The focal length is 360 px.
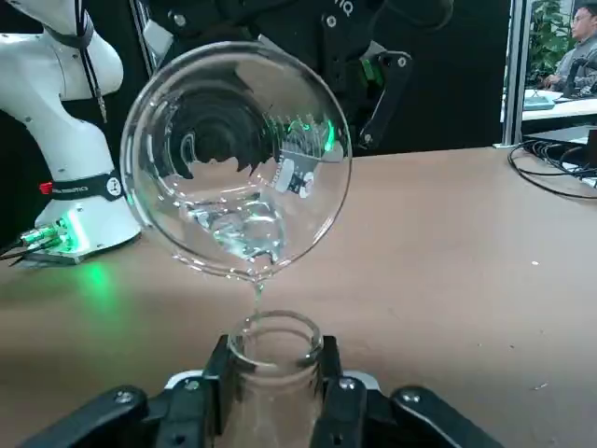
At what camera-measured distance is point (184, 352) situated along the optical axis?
1.340 ft

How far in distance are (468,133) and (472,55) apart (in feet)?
0.771

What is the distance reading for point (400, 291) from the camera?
47.1cm

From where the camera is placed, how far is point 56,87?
599 millimetres

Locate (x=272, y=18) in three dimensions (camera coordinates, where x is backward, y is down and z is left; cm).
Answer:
(-23.4, -13.5, 1.8)

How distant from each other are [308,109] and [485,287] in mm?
365

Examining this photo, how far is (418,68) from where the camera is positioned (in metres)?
1.126

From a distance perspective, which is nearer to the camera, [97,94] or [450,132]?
[97,94]

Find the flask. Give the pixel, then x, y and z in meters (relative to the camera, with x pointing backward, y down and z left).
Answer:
(272, 369), at (-0.131, 0.052, 0.010)

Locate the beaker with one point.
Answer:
[235,159]

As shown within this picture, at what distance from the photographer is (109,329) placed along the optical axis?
1.540 ft

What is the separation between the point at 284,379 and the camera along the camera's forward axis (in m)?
0.132

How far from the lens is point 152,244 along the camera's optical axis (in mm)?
730

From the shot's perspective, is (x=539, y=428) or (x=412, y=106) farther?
(x=412, y=106)

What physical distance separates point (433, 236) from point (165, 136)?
1.678 ft

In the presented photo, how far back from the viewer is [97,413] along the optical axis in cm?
9.5

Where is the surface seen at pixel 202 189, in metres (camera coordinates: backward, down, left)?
(-0.211, -0.021, 0.057)

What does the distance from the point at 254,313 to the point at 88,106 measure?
52.4 cm

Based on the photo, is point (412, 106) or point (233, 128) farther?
point (412, 106)
